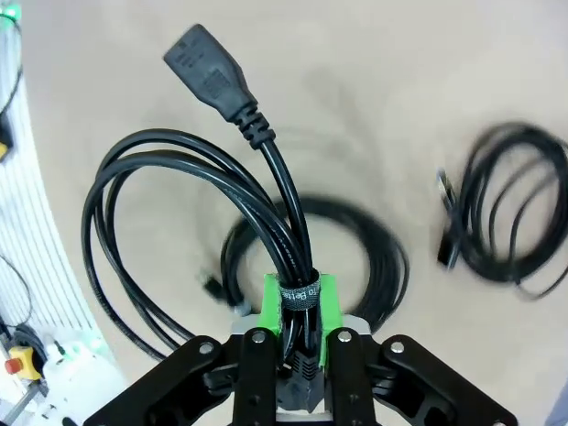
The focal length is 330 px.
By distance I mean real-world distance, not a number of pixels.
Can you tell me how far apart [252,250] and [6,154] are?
0.543 metres

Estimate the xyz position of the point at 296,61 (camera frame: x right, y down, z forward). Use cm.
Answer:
(0.9, -11.2, 22.9)

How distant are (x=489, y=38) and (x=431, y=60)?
0.190ft

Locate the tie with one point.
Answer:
[300, 294]

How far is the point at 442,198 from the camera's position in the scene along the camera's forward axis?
0.241 m

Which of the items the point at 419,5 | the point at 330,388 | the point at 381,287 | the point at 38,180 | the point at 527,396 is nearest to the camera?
the point at 330,388

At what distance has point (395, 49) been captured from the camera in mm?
216

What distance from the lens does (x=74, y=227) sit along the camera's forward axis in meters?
0.301

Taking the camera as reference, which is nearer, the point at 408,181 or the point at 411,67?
the point at 411,67

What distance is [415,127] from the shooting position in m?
0.232

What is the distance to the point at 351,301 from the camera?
0.928 ft

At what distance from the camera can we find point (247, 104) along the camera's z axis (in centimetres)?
12.8

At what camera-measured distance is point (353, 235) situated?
10.35 inches

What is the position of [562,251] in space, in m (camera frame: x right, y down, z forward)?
(0.272, 0.036, 0.240)

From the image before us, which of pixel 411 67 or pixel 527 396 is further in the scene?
pixel 527 396

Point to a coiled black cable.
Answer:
(166, 169)

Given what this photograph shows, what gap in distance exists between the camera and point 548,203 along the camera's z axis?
0.231 metres

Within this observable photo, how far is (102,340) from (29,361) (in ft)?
0.998

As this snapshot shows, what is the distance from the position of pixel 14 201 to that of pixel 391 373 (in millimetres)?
682
